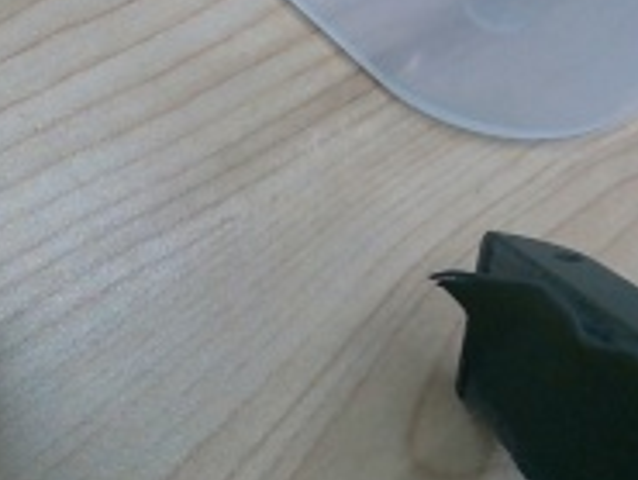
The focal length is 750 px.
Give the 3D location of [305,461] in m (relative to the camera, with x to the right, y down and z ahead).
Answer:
(-0.002, 0.030, 0.103)

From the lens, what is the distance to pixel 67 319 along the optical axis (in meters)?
0.105

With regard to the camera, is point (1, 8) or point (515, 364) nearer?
point (515, 364)

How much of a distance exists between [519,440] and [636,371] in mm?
20

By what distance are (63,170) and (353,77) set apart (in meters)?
0.053

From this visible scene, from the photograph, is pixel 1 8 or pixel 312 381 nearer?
pixel 312 381

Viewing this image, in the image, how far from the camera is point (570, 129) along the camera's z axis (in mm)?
141

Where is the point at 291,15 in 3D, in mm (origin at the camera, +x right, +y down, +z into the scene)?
(-6, -41, 142)

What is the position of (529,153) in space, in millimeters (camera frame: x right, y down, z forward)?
(34, -14, 137)

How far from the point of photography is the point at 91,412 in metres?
0.099

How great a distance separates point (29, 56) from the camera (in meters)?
0.126

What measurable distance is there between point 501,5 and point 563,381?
0.299 ft

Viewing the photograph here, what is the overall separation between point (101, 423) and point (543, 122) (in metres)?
0.090

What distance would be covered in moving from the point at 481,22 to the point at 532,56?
1.1 centimetres

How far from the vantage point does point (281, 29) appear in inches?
5.51

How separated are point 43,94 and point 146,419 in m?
0.059

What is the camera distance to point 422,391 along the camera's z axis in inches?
4.40

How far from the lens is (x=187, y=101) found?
12.8 centimetres

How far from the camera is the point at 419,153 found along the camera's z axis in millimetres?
132

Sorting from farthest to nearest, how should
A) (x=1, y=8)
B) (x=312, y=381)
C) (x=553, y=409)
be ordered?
(x=1, y=8) > (x=312, y=381) > (x=553, y=409)

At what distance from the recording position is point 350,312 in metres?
0.115

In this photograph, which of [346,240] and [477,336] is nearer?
[477,336]

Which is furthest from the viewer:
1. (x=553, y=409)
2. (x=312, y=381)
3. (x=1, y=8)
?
(x=1, y=8)
